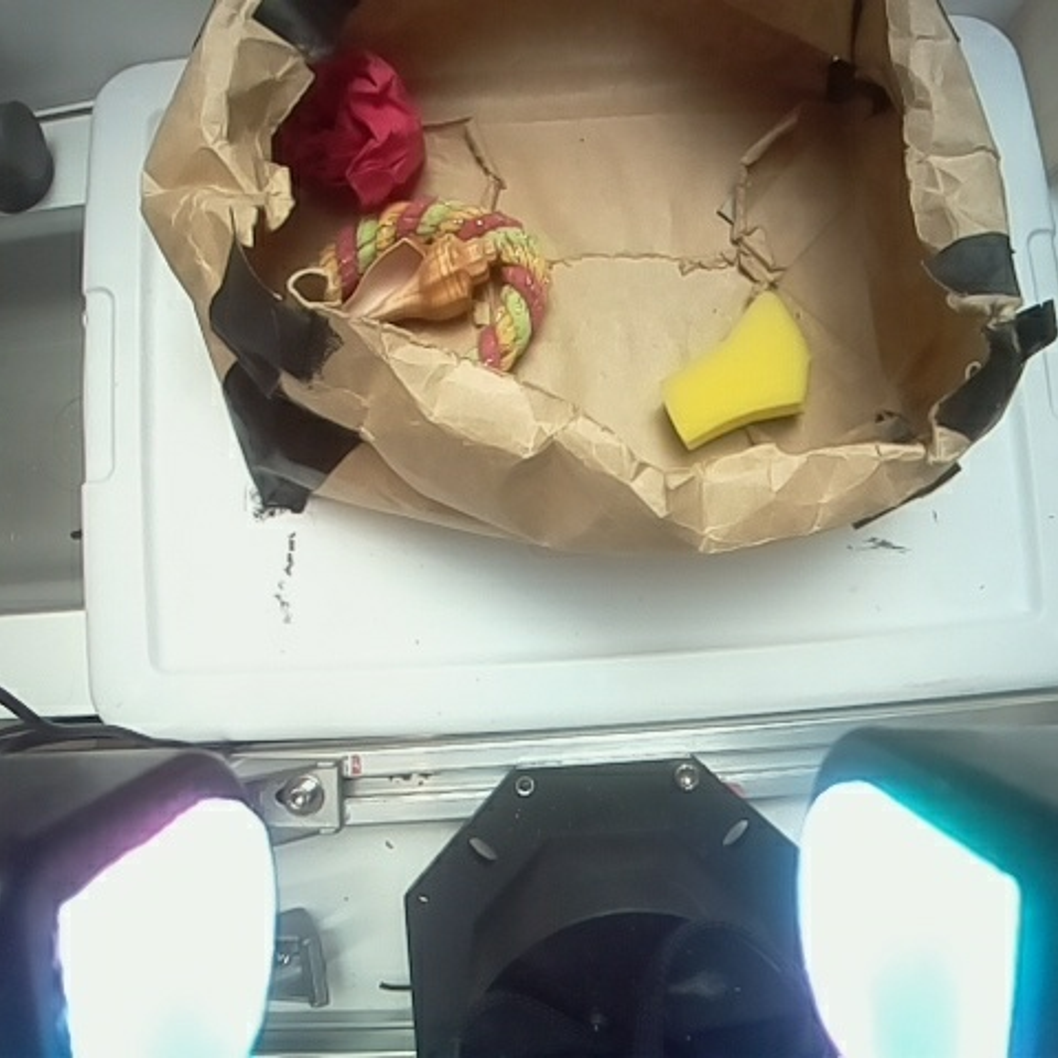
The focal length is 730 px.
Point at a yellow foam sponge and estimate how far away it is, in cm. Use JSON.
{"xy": [750, 380], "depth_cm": 26.6}
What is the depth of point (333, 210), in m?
0.291
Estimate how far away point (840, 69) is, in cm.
27.0
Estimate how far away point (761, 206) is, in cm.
30.6
